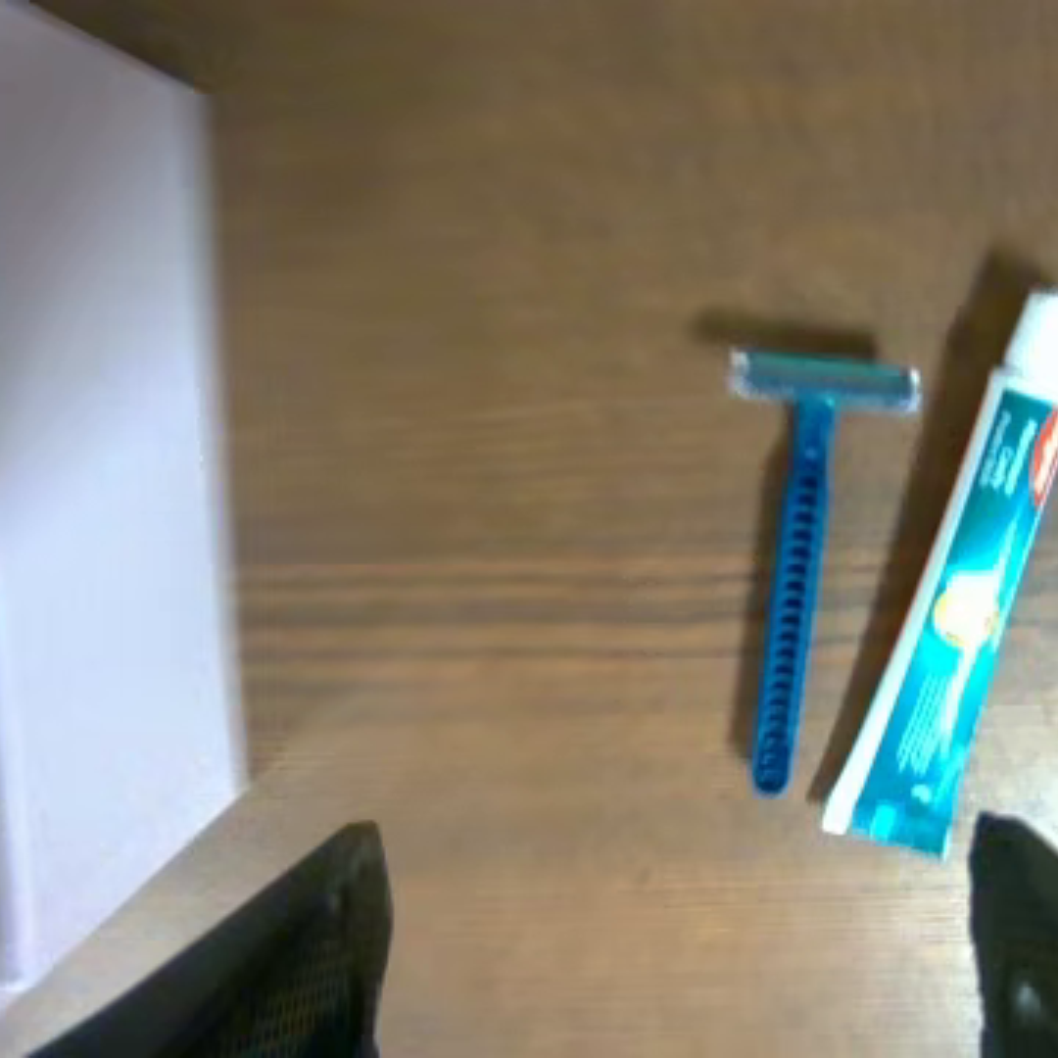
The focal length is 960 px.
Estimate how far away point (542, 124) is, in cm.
23.5
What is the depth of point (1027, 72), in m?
0.225
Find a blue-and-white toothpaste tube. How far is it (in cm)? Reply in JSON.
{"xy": [894, 792], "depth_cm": 25.0}
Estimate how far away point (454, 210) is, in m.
0.240
